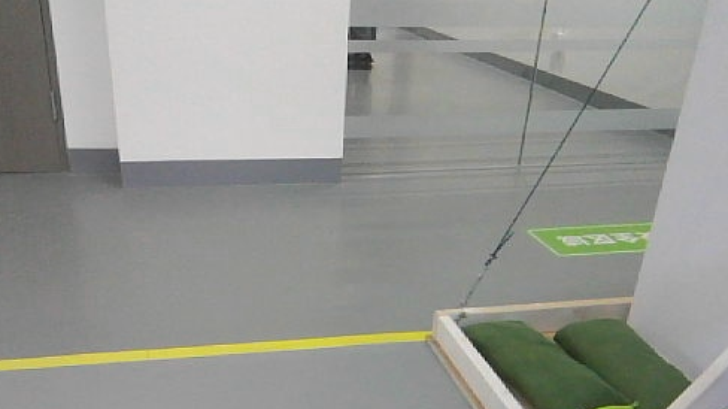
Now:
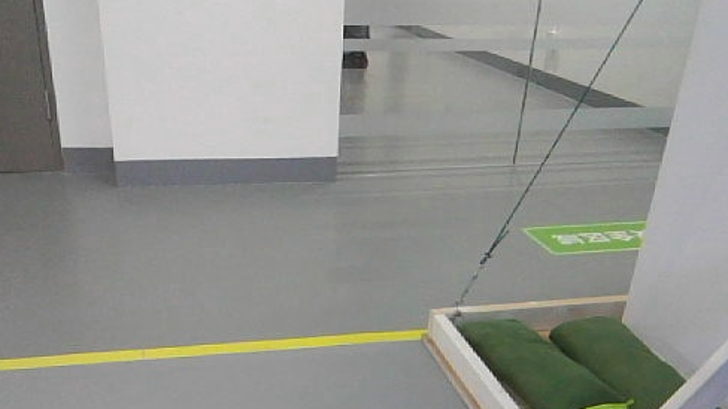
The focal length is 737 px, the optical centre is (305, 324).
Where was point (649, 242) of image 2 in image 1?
[655, 244]
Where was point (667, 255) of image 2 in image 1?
[672, 257]
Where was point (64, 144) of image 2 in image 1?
[70, 144]
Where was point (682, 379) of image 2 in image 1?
[687, 381]
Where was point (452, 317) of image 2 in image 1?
[457, 318]
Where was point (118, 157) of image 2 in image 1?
[124, 158]
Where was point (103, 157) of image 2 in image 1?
[109, 158]
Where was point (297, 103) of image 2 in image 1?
[302, 104]
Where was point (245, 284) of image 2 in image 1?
[250, 285]
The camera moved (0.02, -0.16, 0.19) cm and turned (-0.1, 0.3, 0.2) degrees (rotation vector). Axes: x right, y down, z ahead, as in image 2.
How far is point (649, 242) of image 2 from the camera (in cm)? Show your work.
Match in image 1: (655, 244)
Lens distortion: small
Without the rotation = (655, 244) rotated by (0.1, -0.3, -0.2) degrees = (650, 242)
Shift in x = 650 - 649 = 1 px, too small to triangulate
Estimated depth: about 182.5 cm
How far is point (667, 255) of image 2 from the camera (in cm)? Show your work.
Match in image 1: (672, 257)
Lens distortion: small
Without the rotation = (672, 257) rotated by (0.1, -0.3, -0.2) degrees = (667, 255)
Shift in x = 667 - 667 = 0 px, too small to triangulate
Estimated depth: about 178.1 cm
